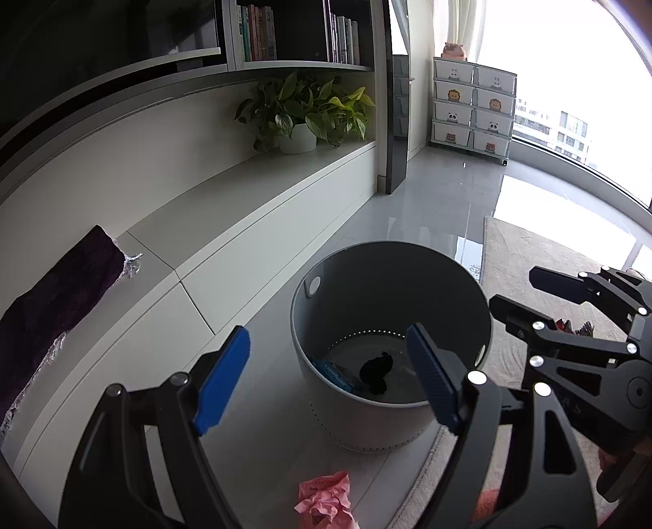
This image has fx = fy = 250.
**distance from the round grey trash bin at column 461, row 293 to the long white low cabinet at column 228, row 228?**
16.4 in.

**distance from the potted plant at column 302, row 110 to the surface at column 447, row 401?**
29.1 in.

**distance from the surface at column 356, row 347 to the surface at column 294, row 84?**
26.3 in.

